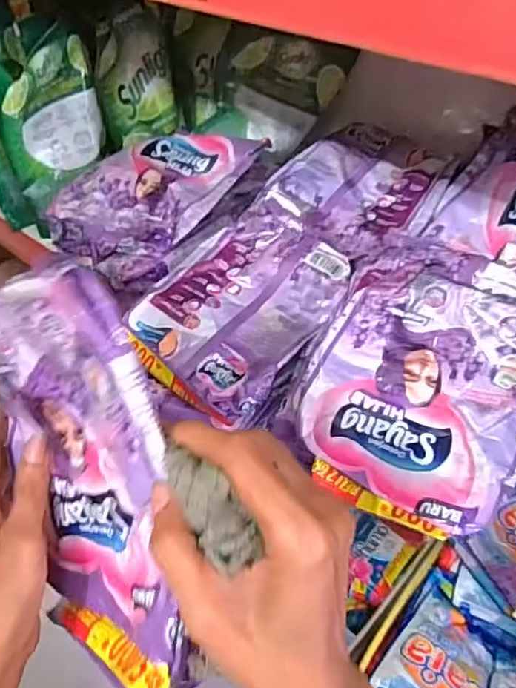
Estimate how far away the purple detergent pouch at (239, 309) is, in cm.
45.5
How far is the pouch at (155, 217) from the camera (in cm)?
54.2
